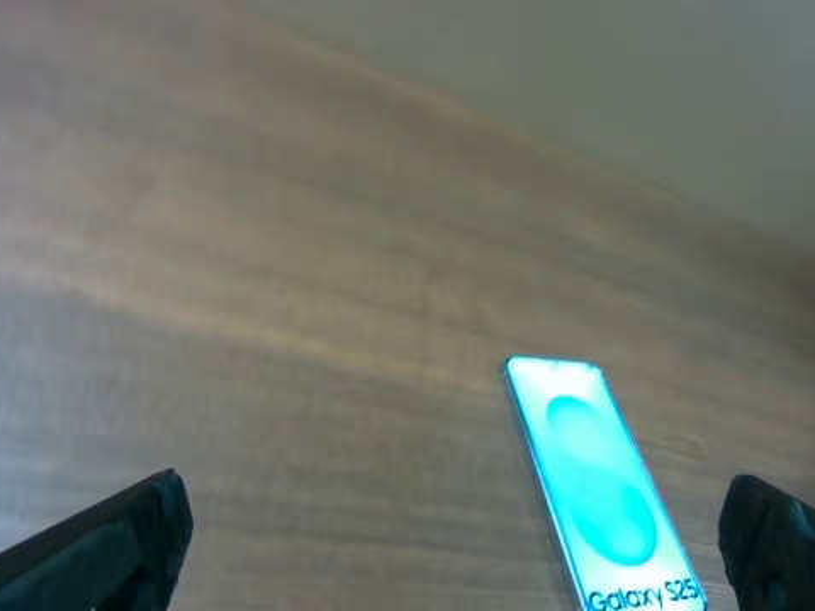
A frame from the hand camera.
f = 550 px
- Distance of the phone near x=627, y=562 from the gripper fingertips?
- It's 19.7 cm.
